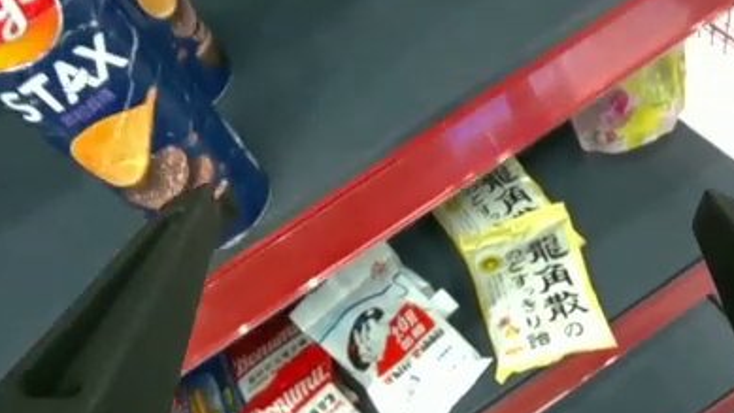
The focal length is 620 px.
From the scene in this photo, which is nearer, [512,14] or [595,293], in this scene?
[512,14]

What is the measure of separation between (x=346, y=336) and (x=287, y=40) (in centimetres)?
38.4

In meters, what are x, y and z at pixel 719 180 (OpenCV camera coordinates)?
(0.418, -0.031, 0.708)

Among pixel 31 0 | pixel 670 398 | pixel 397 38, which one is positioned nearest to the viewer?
pixel 31 0

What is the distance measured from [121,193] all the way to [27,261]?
151mm

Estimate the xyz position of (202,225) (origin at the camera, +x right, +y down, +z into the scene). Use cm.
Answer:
(-3.0, 0.4, 11.9)

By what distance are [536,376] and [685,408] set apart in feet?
1.458

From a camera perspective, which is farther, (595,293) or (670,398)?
(670,398)

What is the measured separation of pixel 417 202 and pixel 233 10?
24.7 cm

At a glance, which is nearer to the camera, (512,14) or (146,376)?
(146,376)

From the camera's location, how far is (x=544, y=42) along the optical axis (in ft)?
1.137

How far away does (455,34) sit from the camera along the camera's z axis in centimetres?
37.8

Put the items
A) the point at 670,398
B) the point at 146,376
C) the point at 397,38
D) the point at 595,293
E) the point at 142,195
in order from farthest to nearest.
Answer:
the point at 670,398, the point at 595,293, the point at 397,38, the point at 142,195, the point at 146,376

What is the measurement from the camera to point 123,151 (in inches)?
11.40

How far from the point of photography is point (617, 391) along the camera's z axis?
98.3cm

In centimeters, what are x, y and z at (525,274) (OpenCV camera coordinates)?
(18.3, 7.9, 70.4)

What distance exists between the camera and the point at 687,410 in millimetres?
928

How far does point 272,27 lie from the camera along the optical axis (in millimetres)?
465

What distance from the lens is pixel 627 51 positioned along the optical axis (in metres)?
0.357

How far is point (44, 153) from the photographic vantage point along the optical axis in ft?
1.619

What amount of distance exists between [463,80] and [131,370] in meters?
0.293

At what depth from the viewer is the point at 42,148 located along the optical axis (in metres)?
0.501

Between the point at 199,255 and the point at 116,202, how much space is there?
32.5 cm
